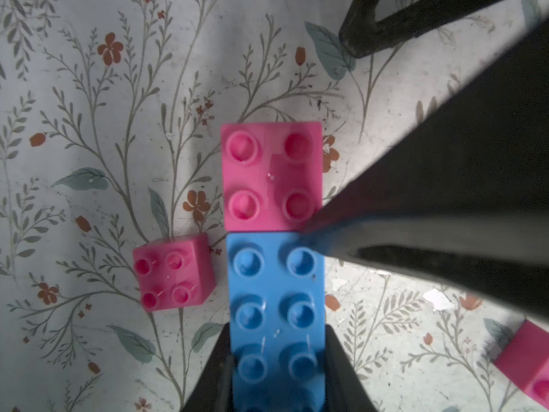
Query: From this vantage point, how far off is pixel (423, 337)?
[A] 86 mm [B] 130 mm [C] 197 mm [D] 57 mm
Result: B
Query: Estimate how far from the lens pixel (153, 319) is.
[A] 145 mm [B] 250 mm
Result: A
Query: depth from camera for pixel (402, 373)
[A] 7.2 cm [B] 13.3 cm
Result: B
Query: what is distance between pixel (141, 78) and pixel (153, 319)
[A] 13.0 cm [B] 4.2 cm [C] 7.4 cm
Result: A
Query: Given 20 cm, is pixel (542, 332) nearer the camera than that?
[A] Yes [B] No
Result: A
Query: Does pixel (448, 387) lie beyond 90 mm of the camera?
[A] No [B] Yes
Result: B
